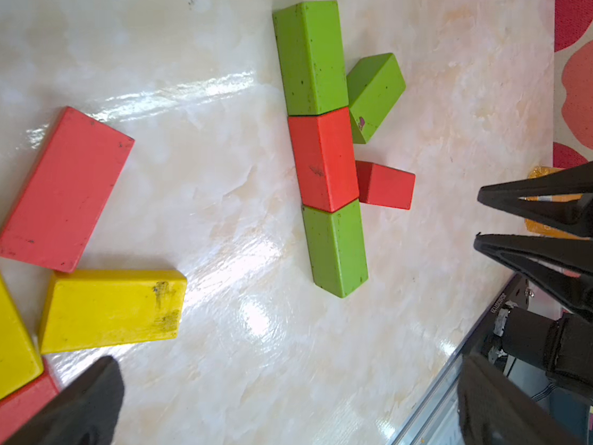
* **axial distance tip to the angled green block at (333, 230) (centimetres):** 13.2
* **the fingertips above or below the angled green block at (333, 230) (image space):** below
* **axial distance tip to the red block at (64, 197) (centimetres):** 6.6
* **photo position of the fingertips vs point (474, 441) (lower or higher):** higher
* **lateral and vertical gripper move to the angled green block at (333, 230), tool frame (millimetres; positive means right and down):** 27, 52
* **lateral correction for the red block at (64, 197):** left
